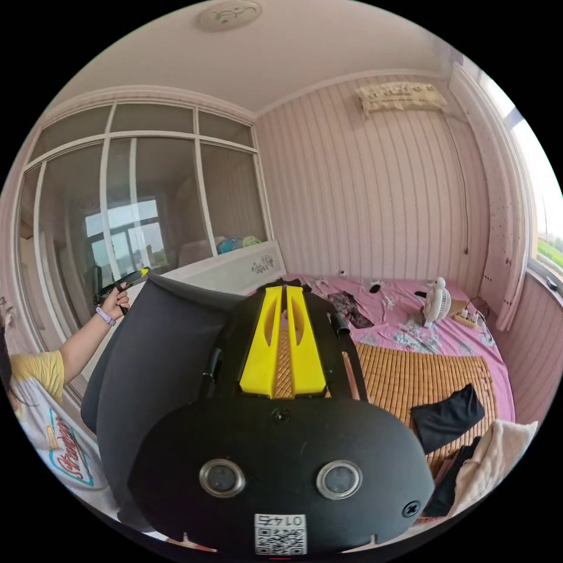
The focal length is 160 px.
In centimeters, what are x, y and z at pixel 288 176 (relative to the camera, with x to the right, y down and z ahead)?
(7.2, -141.0, 186.2)

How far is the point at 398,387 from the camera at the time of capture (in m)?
0.529

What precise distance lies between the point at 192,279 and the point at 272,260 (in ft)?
3.594

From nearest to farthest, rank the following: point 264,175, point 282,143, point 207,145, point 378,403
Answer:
1. point 378,403
2. point 207,145
3. point 282,143
4. point 264,175

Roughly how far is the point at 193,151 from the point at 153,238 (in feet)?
3.523

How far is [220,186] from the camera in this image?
170.6cm

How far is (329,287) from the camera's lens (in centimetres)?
168.0

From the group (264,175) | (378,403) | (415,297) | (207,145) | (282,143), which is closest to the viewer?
(378,403)

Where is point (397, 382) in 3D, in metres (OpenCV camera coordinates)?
(0.507, 0.421, 0.551)

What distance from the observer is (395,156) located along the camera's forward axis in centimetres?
114.5

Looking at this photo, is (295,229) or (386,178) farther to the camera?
(295,229)

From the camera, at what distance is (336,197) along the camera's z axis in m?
1.670

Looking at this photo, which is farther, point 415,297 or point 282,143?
point 282,143

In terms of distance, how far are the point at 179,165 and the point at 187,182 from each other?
0.228 meters

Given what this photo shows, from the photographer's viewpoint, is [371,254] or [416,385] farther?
[371,254]

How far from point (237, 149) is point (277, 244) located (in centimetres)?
144.7

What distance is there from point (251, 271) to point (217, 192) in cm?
103.9

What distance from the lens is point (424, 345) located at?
679mm

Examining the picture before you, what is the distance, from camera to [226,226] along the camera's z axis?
1860 millimetres

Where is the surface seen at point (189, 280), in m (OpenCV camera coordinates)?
(-0.780, -0.045, 1.266)

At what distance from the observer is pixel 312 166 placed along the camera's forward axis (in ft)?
5.449

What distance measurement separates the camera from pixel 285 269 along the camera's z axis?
2344 millimetres

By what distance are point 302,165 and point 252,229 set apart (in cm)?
106.2
